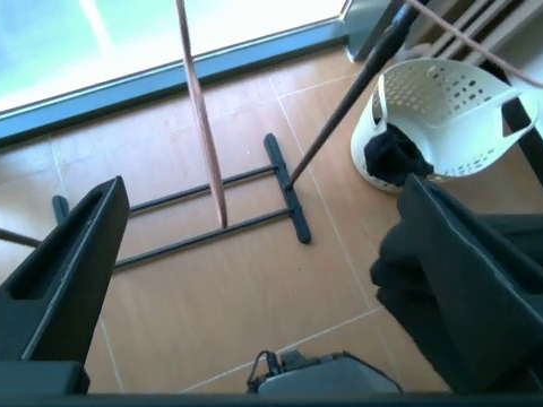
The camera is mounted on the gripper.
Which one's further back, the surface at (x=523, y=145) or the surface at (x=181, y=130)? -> The surface at (x=523, y=145)
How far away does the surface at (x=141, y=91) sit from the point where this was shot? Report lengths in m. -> ~1.24 m
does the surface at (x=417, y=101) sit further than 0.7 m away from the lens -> Yes
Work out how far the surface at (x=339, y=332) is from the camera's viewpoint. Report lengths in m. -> ~1.18 m
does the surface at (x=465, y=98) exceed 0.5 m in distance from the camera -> Yes
